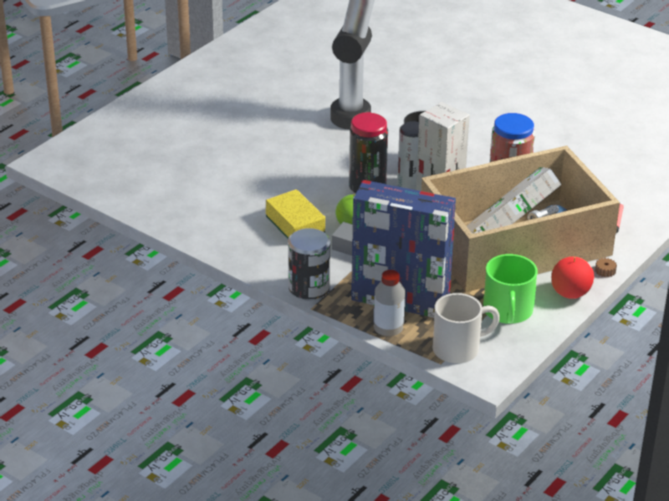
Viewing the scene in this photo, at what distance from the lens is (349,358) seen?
381.8cm

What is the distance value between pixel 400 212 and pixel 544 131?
27.48 inches

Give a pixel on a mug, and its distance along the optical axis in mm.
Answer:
(510,287), 2869 mm

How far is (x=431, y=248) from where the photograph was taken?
284.1cm

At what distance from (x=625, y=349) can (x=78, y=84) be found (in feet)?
5.93

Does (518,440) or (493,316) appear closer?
(493,316)

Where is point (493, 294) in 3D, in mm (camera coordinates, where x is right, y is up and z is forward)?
(275, -76, 2895)

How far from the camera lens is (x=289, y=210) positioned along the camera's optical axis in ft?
10.22

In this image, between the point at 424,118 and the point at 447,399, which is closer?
the point at 424,118

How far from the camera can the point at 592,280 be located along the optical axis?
116.12 inches

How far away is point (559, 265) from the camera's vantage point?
9.682 ft

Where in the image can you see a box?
(441,141)

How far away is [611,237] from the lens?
3.05m

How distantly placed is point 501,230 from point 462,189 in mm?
192

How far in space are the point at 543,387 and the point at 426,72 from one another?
0.76 m

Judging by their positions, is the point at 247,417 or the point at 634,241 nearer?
the point at 634,241

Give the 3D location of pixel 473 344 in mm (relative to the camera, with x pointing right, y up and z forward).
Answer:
(235, -158, 2820)

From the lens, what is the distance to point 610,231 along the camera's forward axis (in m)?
3.04

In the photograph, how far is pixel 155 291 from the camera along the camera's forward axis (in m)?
4.01
